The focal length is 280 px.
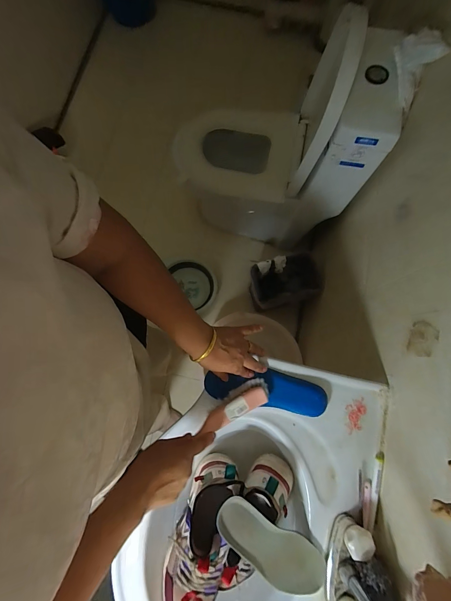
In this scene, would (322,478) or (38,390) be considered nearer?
(38,390)

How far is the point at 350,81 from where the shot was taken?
592 mm

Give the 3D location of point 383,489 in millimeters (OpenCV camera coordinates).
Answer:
(272, 325, 487)

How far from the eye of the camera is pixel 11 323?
0.497 ft

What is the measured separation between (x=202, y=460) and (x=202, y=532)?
11.8 cm

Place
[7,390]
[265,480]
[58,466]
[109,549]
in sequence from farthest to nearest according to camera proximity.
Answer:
1. [265,480]
2. [109,549]
3. [58,466]
4. [7,390]

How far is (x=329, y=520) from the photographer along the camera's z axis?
48.7 centimetres

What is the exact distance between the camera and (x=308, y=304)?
44.97 inches

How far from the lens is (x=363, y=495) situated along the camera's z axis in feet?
1.607

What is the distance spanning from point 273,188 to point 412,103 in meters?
0.402

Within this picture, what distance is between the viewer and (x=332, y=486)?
0.501 m

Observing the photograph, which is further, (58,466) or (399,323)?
(399,323)

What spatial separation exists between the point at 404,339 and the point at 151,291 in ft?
1.500

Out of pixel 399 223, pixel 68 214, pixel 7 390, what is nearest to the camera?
pixel 7 390

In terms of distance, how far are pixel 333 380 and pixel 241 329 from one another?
0.679 ft

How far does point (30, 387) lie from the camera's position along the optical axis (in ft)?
0.530

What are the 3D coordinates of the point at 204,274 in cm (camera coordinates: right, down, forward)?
(-9.5, -11.7, 125.7)

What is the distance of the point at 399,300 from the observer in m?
0.572

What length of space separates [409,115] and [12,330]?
0.885 m

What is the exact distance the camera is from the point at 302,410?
1.677 ft

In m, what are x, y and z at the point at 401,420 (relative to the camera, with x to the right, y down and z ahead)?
(0.313, 0.213, 0.503)

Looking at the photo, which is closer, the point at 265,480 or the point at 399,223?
the point at 265,480

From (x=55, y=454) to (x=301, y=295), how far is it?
0.966 metres
